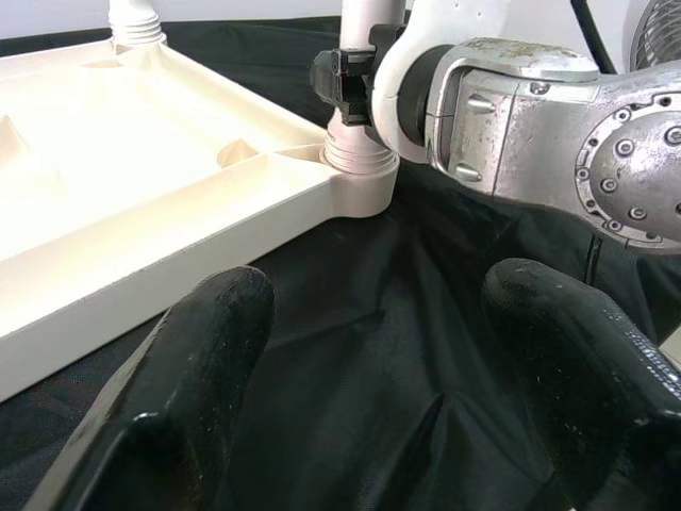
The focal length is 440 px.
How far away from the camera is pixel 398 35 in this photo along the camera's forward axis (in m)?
0.18

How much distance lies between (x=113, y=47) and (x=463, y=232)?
34.4 centimetres

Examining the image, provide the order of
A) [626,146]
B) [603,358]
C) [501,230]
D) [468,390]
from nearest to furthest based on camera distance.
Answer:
1. [603,358]
2. [626,146]
3. [468,390]
4. [501,230]

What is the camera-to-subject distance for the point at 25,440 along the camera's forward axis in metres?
0.17

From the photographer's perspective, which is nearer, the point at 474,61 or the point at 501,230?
the point at 474,61

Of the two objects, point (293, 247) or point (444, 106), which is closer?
point (444, 106)

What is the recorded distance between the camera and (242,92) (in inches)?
12.34

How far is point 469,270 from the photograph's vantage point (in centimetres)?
24.9

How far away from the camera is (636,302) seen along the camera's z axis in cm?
25.2

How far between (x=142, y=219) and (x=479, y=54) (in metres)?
0.16

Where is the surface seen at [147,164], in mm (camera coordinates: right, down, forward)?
(-133, -61, 289)

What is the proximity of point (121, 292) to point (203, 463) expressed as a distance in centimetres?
14.8

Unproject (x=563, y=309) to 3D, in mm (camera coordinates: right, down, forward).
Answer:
(37, 9, 73)

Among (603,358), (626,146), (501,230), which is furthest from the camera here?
(501,230)

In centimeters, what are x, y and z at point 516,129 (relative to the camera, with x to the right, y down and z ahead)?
(5.7, -4.1, 14.1)

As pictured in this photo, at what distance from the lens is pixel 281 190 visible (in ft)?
0.81

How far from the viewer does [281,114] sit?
0.29 metres

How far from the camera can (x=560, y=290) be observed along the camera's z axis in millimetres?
76

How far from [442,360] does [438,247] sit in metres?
0.08

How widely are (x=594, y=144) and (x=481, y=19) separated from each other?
0.07 m

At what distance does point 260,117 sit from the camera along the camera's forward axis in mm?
303

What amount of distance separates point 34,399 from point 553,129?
8.83 inches

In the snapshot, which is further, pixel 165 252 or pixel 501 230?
pixel 501 230
